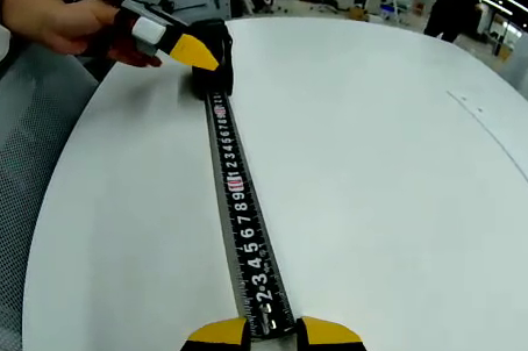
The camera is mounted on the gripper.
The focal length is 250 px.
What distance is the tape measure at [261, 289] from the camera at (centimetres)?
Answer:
Its depth is about 12.1 cm.
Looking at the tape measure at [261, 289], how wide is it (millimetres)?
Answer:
Roughly 26 mm.
